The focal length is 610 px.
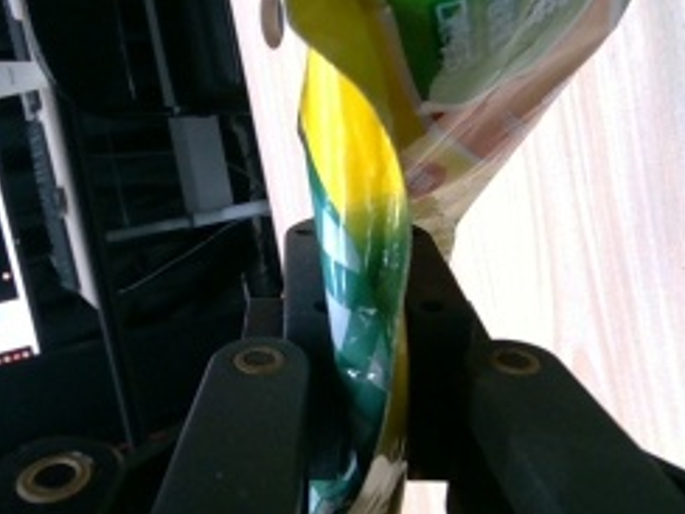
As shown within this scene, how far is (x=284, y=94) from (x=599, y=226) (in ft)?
1.063

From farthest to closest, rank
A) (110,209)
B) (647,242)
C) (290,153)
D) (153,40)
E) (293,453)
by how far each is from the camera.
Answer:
(110,209) → (153,40) → (290,153) → (647,242) → (293,453)

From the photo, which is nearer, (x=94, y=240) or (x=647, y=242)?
(x=647, y=242)

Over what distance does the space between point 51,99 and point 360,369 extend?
1390 mm

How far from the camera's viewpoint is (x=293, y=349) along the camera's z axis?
7.8 centimetres

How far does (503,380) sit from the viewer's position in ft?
0.238

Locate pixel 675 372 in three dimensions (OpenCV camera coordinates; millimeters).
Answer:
(143, 50, 267)

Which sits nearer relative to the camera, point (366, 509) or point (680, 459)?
point (366, 509)

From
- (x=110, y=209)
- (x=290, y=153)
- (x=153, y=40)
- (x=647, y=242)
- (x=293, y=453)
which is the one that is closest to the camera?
(x=293, y=453)

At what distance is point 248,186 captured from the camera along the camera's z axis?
185.8 centimetres

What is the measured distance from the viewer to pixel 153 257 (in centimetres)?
186.6

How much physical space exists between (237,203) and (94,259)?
1.886 ft

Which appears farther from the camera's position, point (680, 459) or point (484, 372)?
point (680, 459)

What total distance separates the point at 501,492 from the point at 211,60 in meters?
1.280

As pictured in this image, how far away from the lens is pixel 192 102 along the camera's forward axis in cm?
128.1

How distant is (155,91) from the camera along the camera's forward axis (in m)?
1.247

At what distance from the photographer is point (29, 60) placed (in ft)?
4.096

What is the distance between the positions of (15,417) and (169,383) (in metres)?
0.466

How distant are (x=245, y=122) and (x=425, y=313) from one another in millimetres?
1766

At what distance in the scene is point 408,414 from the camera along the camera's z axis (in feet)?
0.257

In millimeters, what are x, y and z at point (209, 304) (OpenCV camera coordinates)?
(-439, 156, 1981)

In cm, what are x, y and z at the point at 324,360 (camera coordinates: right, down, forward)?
(-0.3, 1.4, 8.2)

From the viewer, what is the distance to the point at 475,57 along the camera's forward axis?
76 mm
